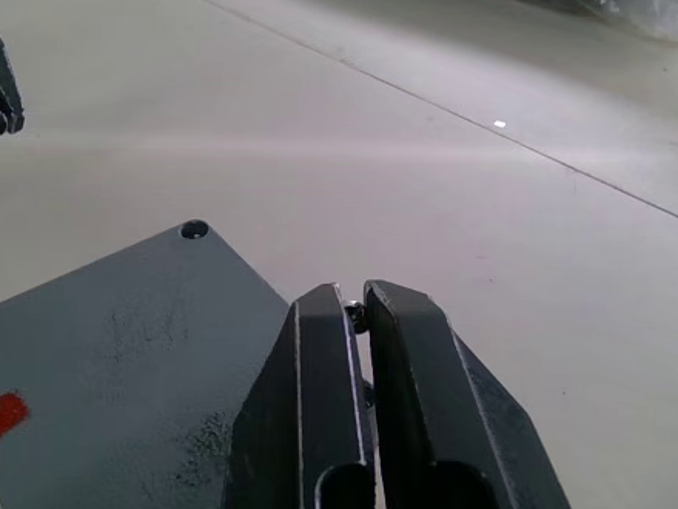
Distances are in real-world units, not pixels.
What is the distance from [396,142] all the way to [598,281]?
11.8 centimetres

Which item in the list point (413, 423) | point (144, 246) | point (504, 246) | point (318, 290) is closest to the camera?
point (413, 423)

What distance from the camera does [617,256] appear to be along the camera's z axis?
238mm

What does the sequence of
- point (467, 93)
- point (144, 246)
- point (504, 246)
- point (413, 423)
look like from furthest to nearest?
1. point (467, 93)
2. point (504, 246)
3. point (144, 246)
4. point (413, 423)

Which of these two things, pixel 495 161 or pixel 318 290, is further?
pixel 495 161

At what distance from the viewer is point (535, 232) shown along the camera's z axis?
0.819 feet

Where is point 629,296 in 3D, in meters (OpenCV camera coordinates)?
(0.103, 0.015, 0.221)

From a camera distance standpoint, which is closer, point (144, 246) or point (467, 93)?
point (144, 246)

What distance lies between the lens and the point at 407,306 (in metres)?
0.082

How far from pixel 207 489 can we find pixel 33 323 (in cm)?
5.7

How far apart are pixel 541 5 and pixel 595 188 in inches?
8.27

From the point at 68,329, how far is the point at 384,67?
0.906 ft

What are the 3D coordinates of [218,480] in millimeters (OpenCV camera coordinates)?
(-22, 41, 108)

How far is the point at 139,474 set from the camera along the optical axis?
0.106m

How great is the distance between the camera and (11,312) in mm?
131

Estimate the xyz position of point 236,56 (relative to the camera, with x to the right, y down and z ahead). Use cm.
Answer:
(-6.2, -11.8, 36.3)

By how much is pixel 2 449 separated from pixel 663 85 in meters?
0.363

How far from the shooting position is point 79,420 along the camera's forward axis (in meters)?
0.113

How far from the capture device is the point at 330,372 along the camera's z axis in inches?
2.77

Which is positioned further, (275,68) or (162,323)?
(275,68)

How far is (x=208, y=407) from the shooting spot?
119mm

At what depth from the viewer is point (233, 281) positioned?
14.5 centimetres

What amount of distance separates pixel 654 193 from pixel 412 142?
109 millimetres
